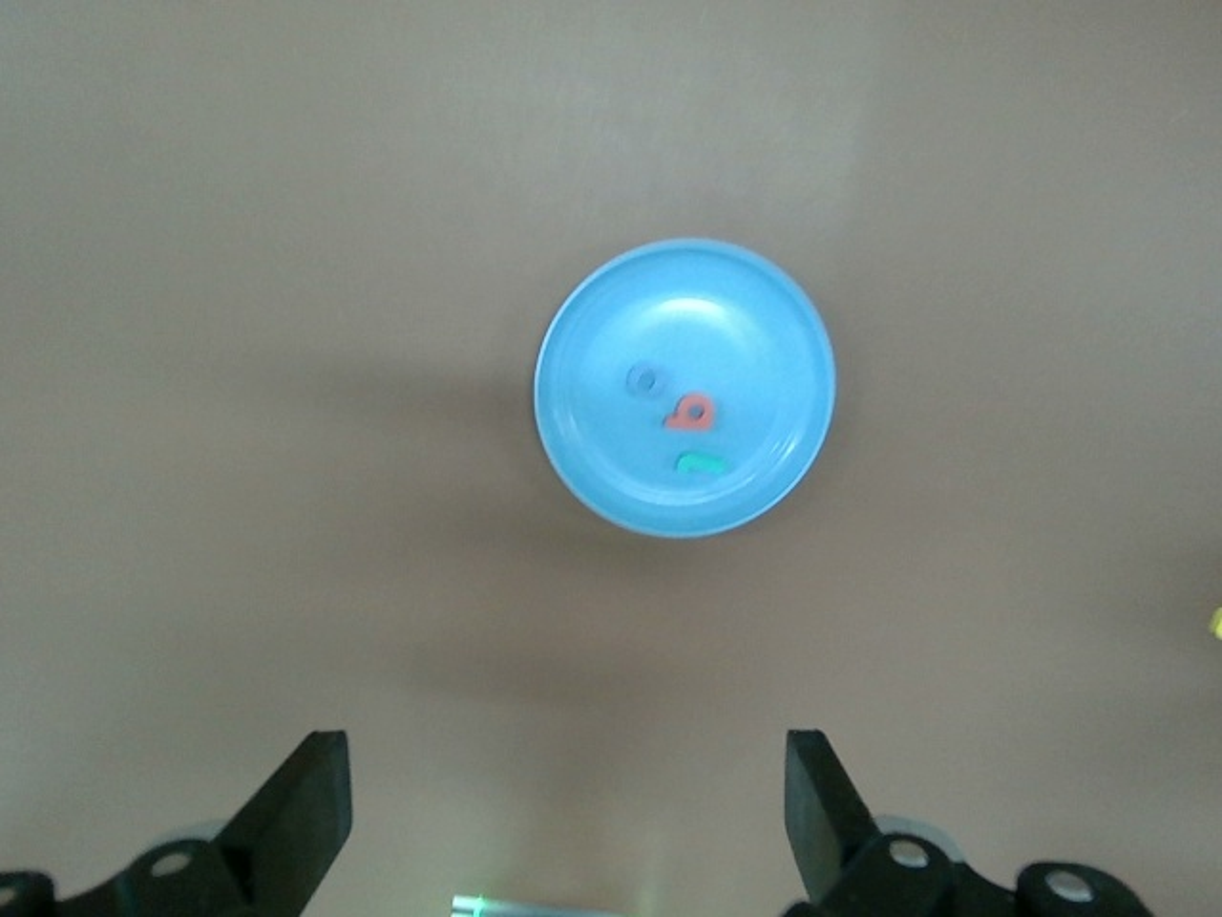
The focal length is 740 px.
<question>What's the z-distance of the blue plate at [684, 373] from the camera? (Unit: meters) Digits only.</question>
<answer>0.505</answer>
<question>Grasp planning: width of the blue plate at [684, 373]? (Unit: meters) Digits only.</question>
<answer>0.197</answer>
